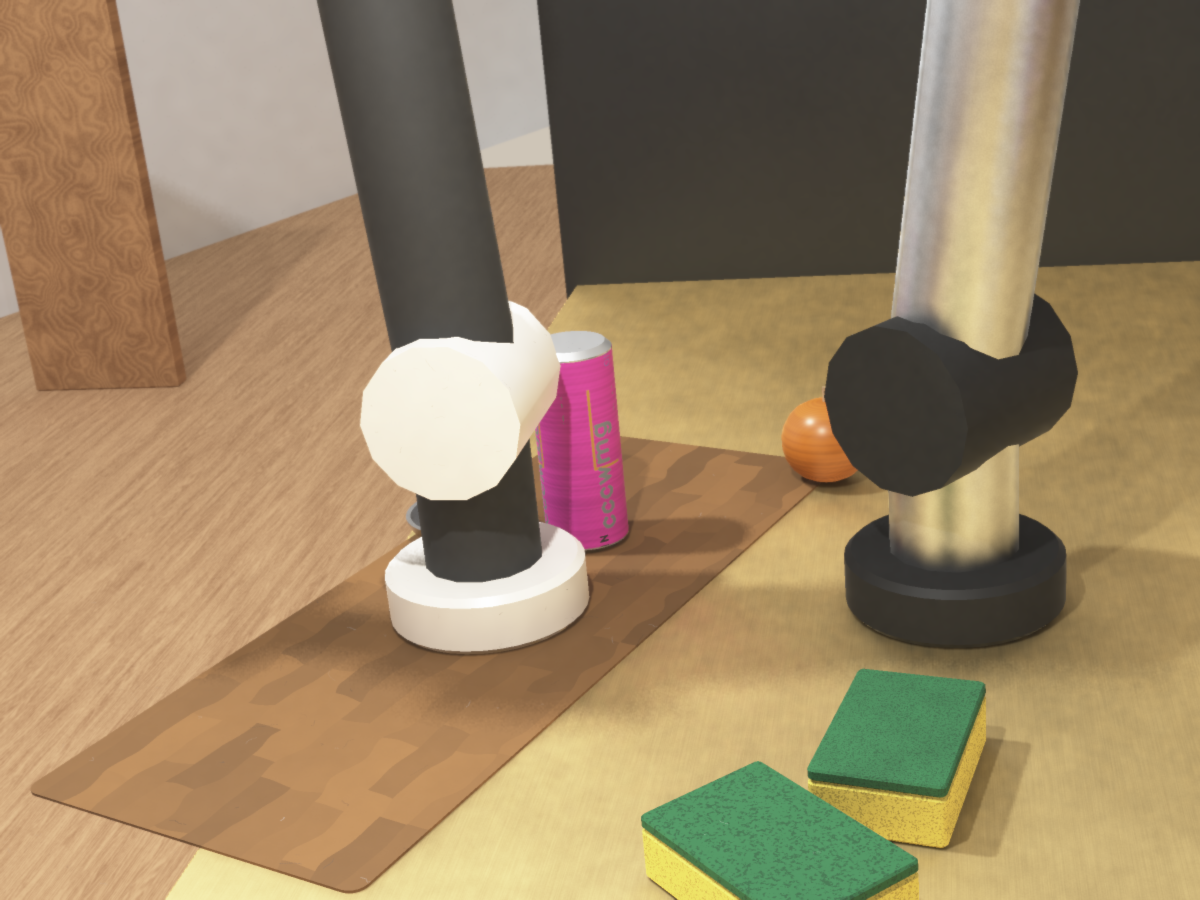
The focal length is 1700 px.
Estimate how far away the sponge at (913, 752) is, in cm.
77.2
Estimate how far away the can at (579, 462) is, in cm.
107.2
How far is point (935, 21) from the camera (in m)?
0.83
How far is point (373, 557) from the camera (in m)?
2.70
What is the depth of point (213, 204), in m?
4.85
